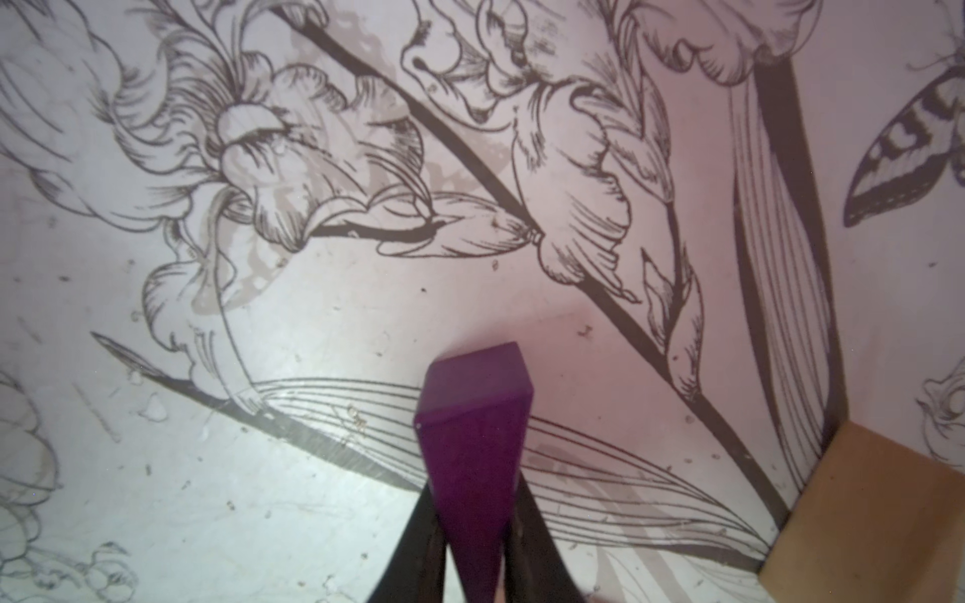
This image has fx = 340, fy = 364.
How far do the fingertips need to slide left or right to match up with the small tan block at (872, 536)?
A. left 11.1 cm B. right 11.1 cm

B.

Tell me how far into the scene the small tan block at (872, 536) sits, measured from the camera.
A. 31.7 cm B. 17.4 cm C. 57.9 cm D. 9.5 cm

D.

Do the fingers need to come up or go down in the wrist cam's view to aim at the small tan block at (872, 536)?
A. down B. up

A.

